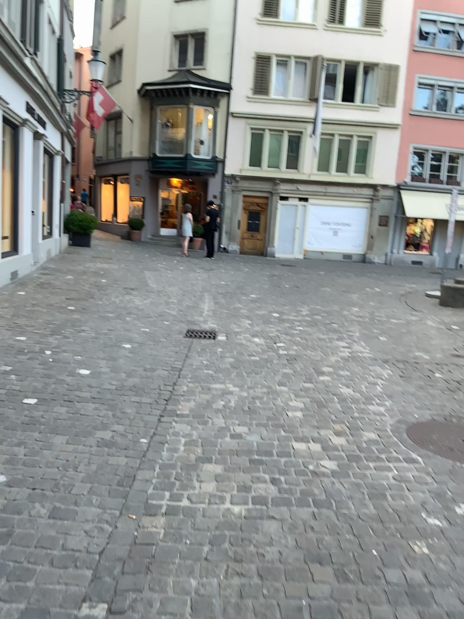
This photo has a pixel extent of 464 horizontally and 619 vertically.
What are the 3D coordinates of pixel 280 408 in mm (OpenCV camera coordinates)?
(357, 769, 3748)

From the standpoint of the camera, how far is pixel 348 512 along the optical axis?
2436 millimetres

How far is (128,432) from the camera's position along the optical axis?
3.15 m

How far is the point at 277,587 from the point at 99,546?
0.73 m

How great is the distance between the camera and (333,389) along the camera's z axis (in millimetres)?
4223

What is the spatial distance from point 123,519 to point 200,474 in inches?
22.1

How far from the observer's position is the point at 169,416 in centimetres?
348

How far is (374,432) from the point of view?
11.2 ft

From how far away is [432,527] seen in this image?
2352mm

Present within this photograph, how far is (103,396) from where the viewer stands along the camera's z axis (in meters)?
3.71

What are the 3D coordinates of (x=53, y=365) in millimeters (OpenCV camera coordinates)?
(-1474, 517, 4277)

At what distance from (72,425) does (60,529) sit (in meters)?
1.06

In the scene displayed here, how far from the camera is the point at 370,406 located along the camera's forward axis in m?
3.88

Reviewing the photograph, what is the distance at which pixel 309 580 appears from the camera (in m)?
1.94

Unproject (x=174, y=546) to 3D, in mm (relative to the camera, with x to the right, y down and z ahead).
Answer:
(-233, 995, 2109)

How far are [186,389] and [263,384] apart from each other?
659mm

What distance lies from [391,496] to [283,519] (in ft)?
2.09
